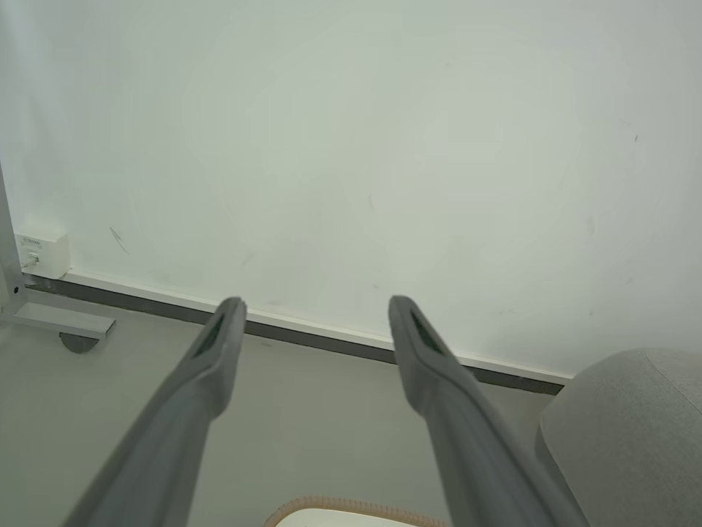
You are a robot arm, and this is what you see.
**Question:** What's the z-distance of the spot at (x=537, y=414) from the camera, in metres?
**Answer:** 0.861 metres

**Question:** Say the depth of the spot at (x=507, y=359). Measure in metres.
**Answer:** 0.892 metres

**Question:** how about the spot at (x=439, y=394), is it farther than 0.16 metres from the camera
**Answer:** no

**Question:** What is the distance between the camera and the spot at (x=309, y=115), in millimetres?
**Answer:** 594 millimetres

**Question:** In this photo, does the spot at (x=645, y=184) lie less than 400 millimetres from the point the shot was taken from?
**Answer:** no

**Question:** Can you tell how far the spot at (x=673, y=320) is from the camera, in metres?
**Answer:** 0.859 metres

